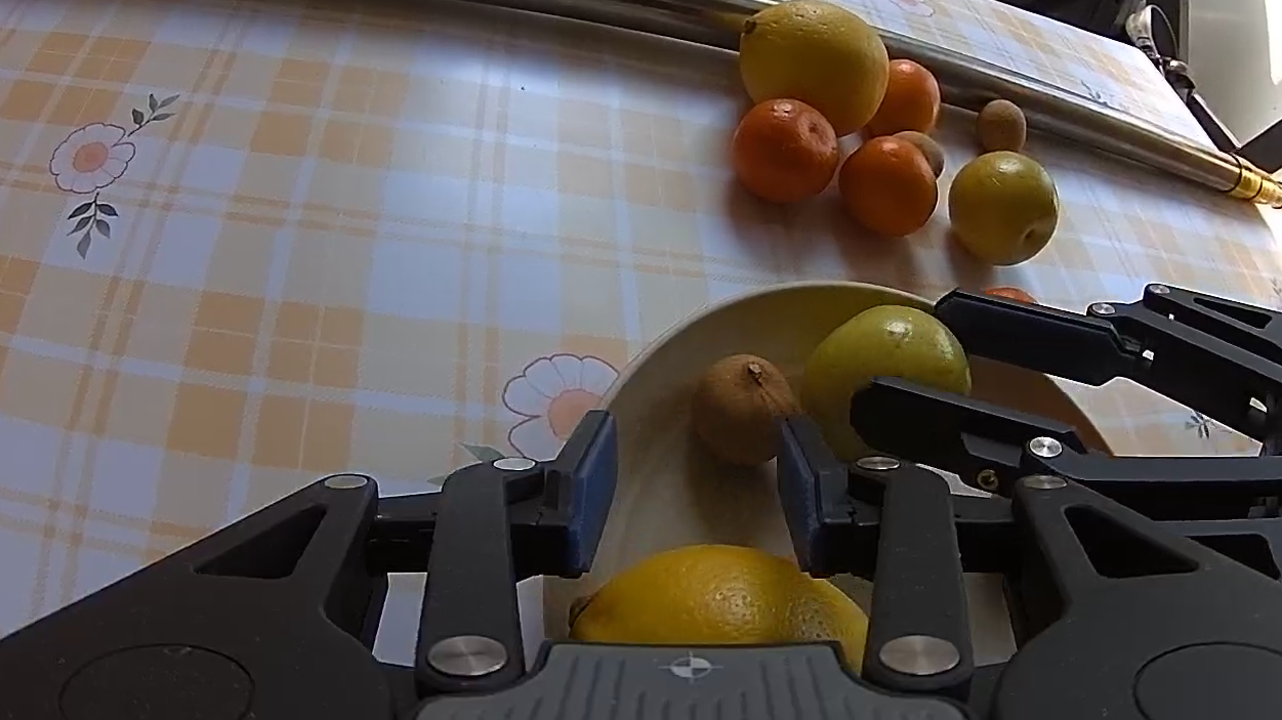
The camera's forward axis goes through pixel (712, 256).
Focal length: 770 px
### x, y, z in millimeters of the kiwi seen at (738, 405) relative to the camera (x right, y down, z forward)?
[11, 38, 187]

